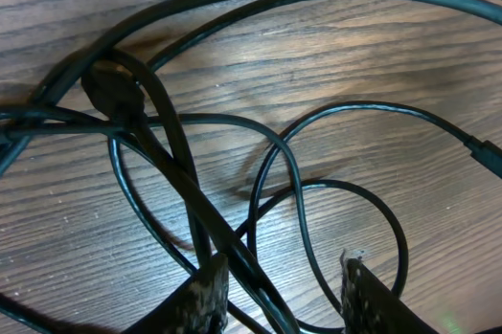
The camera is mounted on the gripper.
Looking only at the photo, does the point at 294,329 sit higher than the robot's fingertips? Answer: No.
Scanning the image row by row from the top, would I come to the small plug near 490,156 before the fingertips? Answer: Yes.
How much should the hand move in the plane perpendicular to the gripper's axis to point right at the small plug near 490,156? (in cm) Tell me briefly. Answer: I'd say 10.4 cm to the right and 0.5 cm up.
